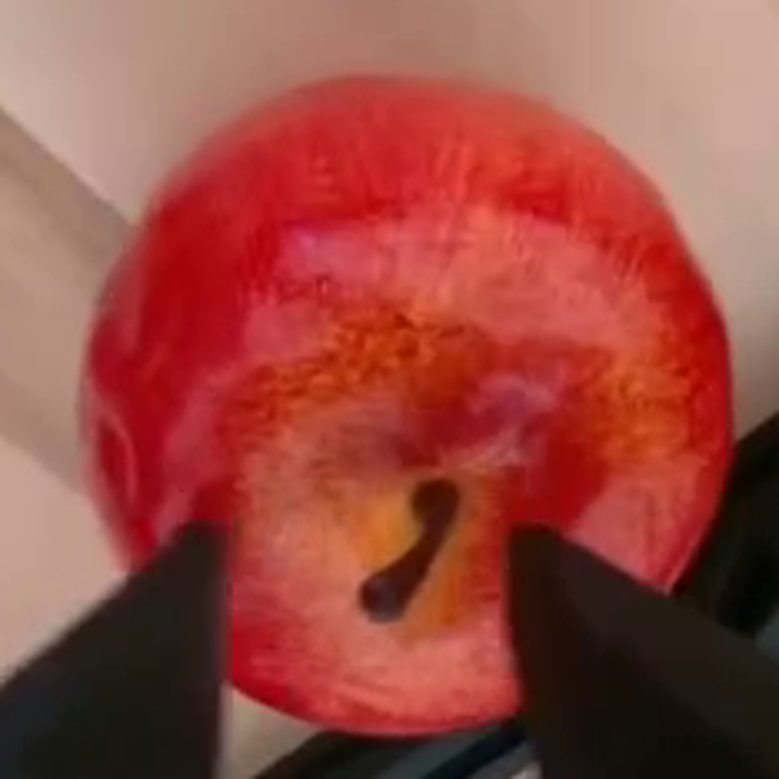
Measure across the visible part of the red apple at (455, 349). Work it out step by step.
Actual size ~ 5.5 cm
Edges: (230, 529), (655, 191)
Size in pixels = sqrt((655 - 230)**2 + (529 - 191)**2) = 543 px
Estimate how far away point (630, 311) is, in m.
0.103
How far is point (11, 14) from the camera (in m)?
0.152
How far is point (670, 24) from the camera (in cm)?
15.1
